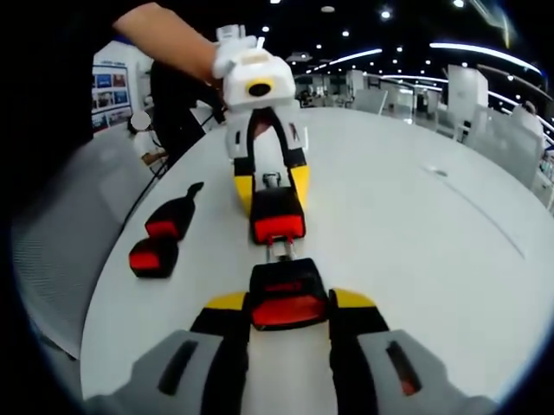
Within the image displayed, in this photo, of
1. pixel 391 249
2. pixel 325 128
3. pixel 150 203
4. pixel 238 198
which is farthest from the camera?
pixel 325 128

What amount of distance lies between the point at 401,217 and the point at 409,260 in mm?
66

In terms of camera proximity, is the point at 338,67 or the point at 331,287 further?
the point at 338,67

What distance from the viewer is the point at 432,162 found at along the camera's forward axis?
320 millimetres

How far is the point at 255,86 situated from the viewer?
144 millimetres

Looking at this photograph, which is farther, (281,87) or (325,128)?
(325,128)

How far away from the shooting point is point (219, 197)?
263 mm

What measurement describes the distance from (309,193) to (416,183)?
189 millimetres

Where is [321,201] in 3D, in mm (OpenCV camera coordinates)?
(48, -13, 227)

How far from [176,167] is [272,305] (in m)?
0.491

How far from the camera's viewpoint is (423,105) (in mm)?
3649

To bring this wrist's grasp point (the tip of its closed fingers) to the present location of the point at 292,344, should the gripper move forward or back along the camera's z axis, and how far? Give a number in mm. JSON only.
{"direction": "back", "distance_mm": 28}

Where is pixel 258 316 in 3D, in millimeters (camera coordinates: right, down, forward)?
(-15, 62, 95)

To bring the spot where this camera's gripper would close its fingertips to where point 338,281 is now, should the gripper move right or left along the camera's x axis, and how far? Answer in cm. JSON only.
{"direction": "right", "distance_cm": 4.0}

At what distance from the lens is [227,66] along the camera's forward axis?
0.134 meters

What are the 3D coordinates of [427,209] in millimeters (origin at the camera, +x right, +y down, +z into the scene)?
(191, -3, 189)

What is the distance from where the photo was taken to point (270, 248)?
16.4cm

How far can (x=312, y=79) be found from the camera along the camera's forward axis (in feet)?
16.184

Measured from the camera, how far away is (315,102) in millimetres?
5026

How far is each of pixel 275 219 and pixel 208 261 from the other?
0.258 ft

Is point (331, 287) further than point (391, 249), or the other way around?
point (391, 249)

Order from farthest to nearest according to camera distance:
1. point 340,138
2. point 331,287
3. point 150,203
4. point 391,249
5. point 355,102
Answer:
1. point 355,102
2. point 340,138
3. point 150,203
4. point 391,249
5. point 331,287

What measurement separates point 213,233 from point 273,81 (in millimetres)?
173

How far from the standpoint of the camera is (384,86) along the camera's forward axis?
4.216 meters

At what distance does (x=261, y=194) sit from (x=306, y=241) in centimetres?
7.2

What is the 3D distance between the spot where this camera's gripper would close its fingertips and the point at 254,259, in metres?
0.050

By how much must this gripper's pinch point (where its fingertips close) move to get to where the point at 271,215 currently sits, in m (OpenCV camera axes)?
(-0.015, -0.058, 0.036)
